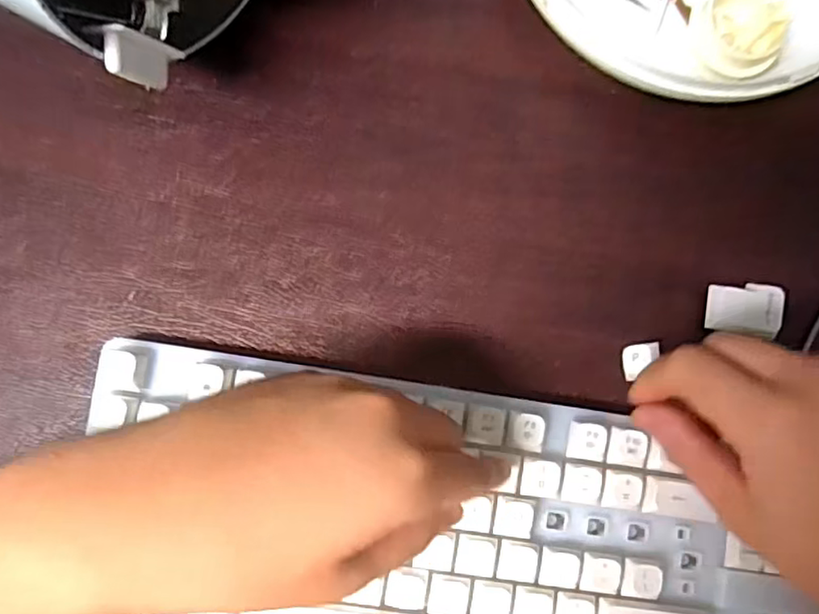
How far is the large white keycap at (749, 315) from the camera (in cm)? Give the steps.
Opposite edges: (704, 312), (784, 312)
Actual size: about 3.9 cm
Size in the image = 784 - 704 = 80 px
Focal length: about 610 px
Depth = focal length * actual size / size in the image = 610 * 3.9 / 80 = 29.7 cm
